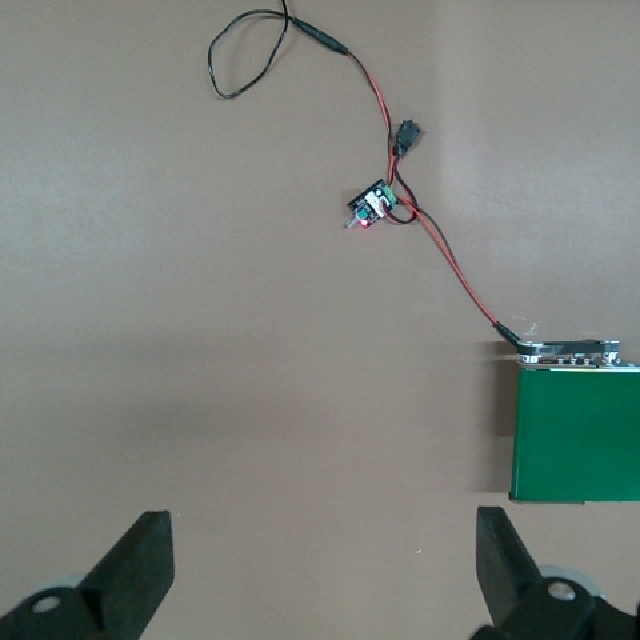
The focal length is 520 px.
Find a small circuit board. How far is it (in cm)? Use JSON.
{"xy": [370, 207], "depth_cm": 58.8}
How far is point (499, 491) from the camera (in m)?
0.64
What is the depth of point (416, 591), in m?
0.66
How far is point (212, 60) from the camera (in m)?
0.57
